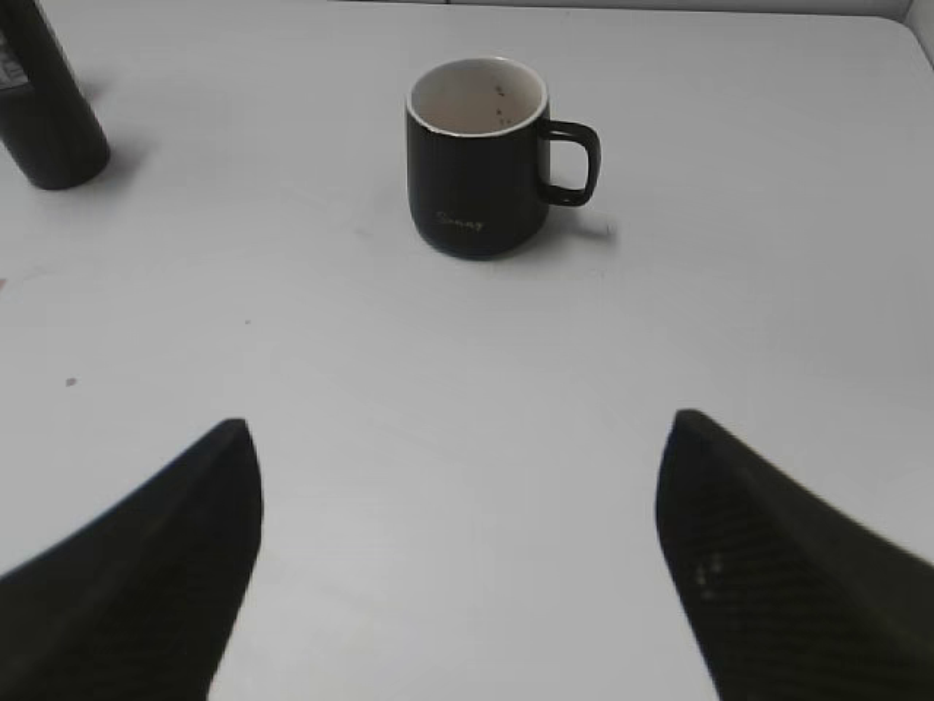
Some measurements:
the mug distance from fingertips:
298 mm.
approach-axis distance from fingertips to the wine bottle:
372 mm.
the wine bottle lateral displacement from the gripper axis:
252 mm to the left.
